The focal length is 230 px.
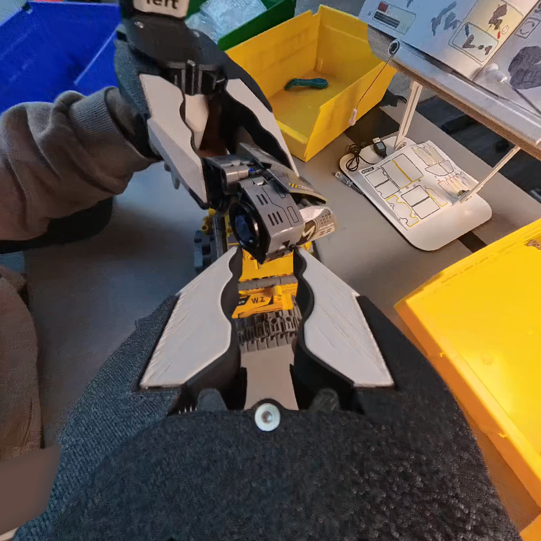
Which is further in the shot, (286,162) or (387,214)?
(387,214)

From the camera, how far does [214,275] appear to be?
10.6 centimetres

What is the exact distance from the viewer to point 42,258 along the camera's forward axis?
1.069 feet

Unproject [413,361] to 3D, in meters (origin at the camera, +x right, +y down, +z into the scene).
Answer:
(0.043, 0.028, 0.068)

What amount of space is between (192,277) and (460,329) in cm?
35.8

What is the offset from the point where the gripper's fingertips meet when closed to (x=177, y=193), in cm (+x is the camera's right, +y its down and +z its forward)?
(-15.6, -11.5, 22.8)

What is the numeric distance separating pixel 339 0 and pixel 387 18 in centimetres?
334.9

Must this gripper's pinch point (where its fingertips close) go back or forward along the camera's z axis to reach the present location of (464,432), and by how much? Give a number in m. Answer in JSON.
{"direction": "back", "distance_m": 0.100}

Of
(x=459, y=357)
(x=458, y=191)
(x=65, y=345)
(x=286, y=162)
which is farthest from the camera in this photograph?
(x=458, y=191)

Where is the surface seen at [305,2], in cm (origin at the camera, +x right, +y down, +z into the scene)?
(36.3, -276.5, 234.6)

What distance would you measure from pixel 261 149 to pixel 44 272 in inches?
13.75

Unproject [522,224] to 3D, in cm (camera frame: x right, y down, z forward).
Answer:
(40.1, -7.4, 36.1)

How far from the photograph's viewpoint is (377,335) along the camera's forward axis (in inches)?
3.01

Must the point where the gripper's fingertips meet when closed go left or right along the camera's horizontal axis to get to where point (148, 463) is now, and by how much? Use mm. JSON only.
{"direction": "left", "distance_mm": 24}

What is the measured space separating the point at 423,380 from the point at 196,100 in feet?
0.781

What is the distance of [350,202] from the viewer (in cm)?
37.8

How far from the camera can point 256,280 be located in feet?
0.562

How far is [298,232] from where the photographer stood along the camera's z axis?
134 mm

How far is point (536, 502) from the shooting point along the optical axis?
20.2 cm

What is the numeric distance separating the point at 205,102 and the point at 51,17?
0.604m

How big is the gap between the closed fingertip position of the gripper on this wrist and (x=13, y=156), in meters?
0.302

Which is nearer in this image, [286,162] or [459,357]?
[286,162]

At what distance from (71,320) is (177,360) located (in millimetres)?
317

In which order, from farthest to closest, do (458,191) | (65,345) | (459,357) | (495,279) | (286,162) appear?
(458,191)
(495,279)
(65,345)
(459,357)
(286,162)

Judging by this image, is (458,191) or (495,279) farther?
(458,191)

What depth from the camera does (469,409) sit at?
22.8 cm

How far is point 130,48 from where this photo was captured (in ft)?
0.519
